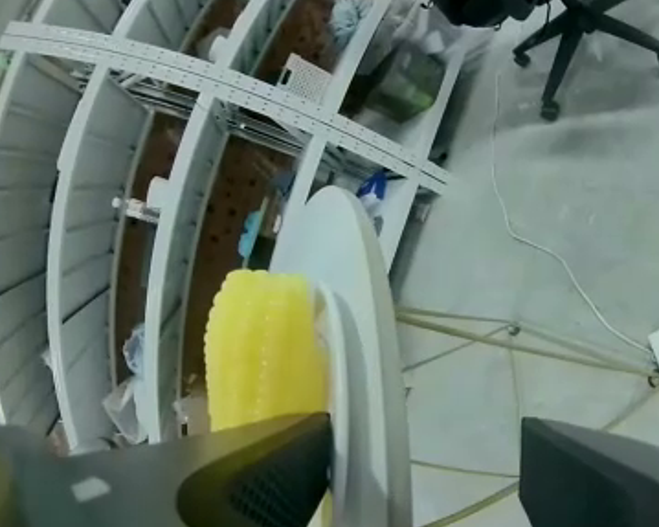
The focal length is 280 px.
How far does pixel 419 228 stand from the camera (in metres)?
1.227

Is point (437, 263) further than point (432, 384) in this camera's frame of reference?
Yes

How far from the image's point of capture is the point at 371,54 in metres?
1.224

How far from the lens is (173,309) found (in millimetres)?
1389

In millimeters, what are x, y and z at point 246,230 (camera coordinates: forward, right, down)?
(1159, -332, -131)

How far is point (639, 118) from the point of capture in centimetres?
37.1

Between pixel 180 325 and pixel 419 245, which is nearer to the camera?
pixel 419 245

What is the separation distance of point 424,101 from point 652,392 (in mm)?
1267

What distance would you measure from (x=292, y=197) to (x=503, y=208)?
75.3 cm

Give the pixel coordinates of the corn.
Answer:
[259, 351]

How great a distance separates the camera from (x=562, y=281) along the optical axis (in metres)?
0.526

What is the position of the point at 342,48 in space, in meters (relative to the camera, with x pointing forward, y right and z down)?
(1.207, -0.003, -1.037)

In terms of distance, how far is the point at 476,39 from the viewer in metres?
1.187

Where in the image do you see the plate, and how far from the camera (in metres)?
[357, 425], 0.080 metres

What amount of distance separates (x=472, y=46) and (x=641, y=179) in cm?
132.5

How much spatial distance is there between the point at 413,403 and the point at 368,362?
3.443ft

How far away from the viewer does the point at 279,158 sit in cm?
156.5

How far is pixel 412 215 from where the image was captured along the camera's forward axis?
1.287 meters

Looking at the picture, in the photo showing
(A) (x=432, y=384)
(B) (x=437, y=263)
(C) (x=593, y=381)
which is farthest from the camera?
(B) (x=437, y=263)
